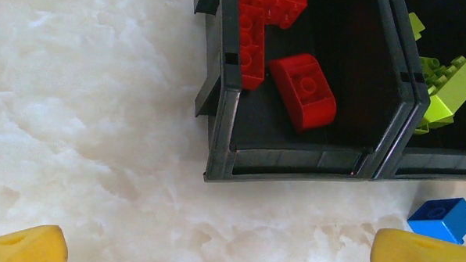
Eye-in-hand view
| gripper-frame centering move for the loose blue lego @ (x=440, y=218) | right 16.4cm and down 8.5cm |
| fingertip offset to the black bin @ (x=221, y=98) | right 0.1cm, up 1.7cm and forward 8.1cm |
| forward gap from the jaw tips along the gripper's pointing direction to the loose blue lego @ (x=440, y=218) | 10.5cm |
